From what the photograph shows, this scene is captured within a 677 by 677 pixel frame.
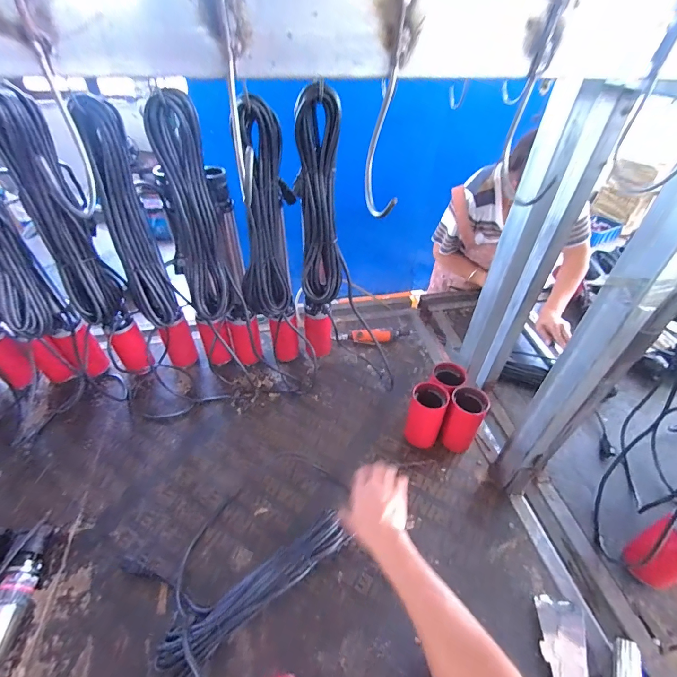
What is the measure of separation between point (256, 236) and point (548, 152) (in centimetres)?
47.4

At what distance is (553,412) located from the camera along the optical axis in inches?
23.74

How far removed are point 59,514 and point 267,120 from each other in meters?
0.833

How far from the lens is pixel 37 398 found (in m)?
0.931

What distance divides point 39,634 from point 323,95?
94.7 centimetres

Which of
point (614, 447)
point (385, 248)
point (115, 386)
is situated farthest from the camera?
point (385, 248)

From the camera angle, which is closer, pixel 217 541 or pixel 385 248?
pixel 217 541

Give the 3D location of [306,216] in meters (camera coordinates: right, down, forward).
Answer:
(-0.054, -0.206, 0.610)

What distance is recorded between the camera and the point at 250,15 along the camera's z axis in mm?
203

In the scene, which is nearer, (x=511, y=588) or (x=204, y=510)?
(x=511, y=588)

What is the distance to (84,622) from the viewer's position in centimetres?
60.3

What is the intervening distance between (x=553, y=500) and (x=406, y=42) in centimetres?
88.1

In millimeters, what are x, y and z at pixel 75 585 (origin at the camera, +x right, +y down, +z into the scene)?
(-466, 440, 639)

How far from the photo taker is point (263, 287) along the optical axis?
65.5 centimetres

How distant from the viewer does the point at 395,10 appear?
0.696 feet

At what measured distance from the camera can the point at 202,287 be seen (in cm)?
61.6

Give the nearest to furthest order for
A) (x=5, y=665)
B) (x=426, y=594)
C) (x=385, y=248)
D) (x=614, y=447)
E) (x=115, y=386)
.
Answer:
(x=426, y=594)
(x=5, y=665)
(x=614, y=447)
(x=115, y=386)
(x=385, y=248)

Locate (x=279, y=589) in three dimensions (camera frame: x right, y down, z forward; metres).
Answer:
(-0.100, 0.428, 0.614)

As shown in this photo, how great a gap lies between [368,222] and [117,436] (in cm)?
174.3

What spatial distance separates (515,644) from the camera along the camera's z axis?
1.931 feet

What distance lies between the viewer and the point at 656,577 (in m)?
0.657

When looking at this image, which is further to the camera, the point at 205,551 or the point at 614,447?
the point at 614,447

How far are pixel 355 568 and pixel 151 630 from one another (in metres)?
0.350
